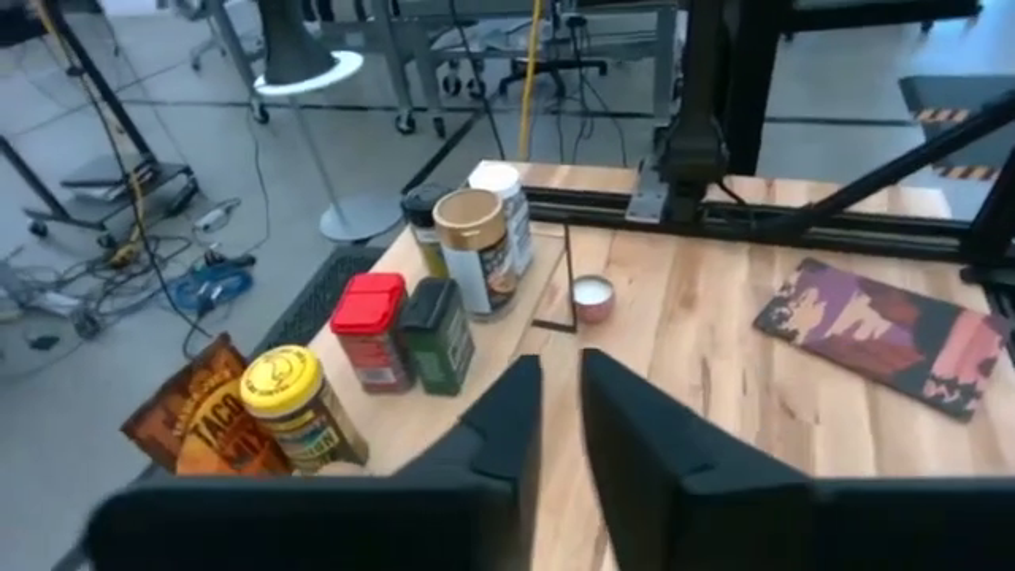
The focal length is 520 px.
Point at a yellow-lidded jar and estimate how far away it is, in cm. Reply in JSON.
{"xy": [287, 395], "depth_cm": 30.7}
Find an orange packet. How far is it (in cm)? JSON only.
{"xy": [192, 427], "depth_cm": 32.0}
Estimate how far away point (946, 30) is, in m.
3.040
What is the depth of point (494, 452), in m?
0.066
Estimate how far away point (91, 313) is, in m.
2.086
